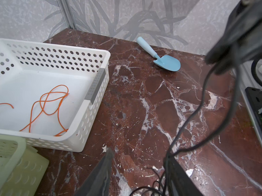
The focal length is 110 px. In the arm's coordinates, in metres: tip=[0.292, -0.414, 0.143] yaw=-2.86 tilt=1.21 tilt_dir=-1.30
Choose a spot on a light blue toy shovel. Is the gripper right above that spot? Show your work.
Light blue toy shovel: at (166, 64)
Spot straight below the gripper: (135, 182)
Gap right in the picture ≈ 0.100 m
Gap up in the picture ≈ 0.304 m
Picture right, in the arm's axes = (cos(yaw), sin(yaw)) = (cos(-2.86), sin(-2.86)) = (-0.961, -0.278)
Picture up, in the arm's axes = (-sin(yaw), cos(yaw)) = (0.278, -0.961)
Move = gap right × picture right + gap up × picture up = 0.100 × (-0.961, -0.278) + 0.304 × (0.278, -0.961) = (-0.012, -0.320) m
New position = tip + move = (0.292, -0.414) + (-0.012, -0.320) = (0.280, -0.734) m
Length of the move = √((-0.012)² + (-0.320)²) = 0.320 m
Lined up (within 0.02 m)? 0.320 ≥ 0.02, so no
